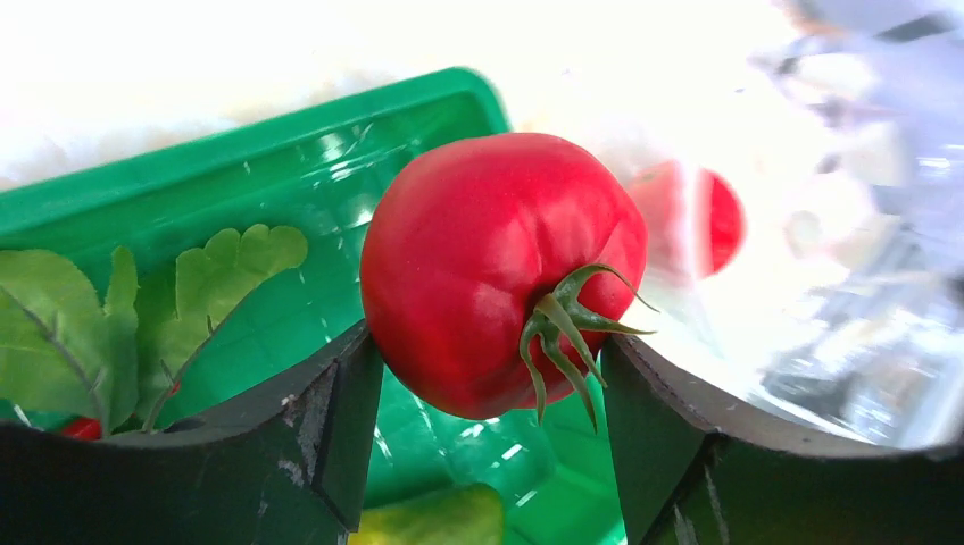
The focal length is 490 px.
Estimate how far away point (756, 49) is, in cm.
44.8
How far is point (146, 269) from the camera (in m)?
0.20
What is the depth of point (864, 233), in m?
0.54
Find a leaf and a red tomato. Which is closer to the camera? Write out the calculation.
Leaf: pixel (216, 274), depth ~ 19.9 cm
Red tomato: pixel (489, 261), depth ~ 10.8 cm
Depths: 10.8 < 19.9
Closer to the camera: red tomato
